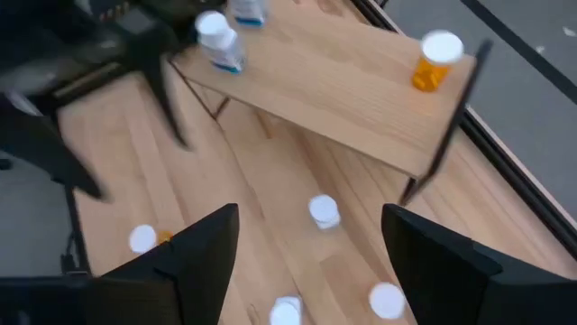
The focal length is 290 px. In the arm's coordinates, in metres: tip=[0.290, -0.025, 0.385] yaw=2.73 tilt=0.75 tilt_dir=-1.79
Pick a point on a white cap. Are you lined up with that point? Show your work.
White cap: pixel (442, 44)
Where the gripper would land if it went straight down: (334, 264)
Error right in the picture ≈ 0.143 m
Error up in the picture ≈ 0.233 m
Picture right, in the arm's axes = (cos(yaw), sin(yaw)) = (cos(2.73), sin(2.73)) = (-0.916, 0.400)
Picture up, in the arm's axes = (-sin(yaw), cos(yaw)) = (-0.400, -0.916)
Move = error right × picture right + error up × picture up = 0.143 × (-0.916, 0.400) + 0.233 × (-0.400, -0.916) = (-0.224, -0.156) m
New position = tip + move = (0.290, -0.025) + (-0.224, -0.156) = (0.066, -0.181) m
Distance to move = √((-0.224)² + (-0.156)²) = 0.273 m
Lined up (within 0.02 m)? 0.273 ≥ 0.02, so no
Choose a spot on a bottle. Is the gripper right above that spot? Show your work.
Bottle: pixel (219, 41)
Where the gripper would land if it went straight down: (334, 264)
Error right in the picture ≈ -0.135 m
Error up in the picture ≈ 0.279 m
Picture right, in the arm's axes = (cos(yaw), sin(yaw)) = (cos(2.73), sin(2.73)) = (-0.916, 0.400)
Picture up, in the arm's axes = (-sin(yaw), cos(yaw)) = (-0.400, -0.916)
Move = error right × picture right + error up × picture up = -0.135 × (-0.916, 0.400) + 0.279 × (-0.400, -0.916) = (0.012, -0.310) m
New position = tip + move = (0.290, -0.025) + (0.012, -0.310) = (0.302, -0.335) m
Distance to move = √(0.012² + (-0.310)²) = 0.310 m
Lined up (within 0.02 m)? 0.310 ≥ 0.02, so no
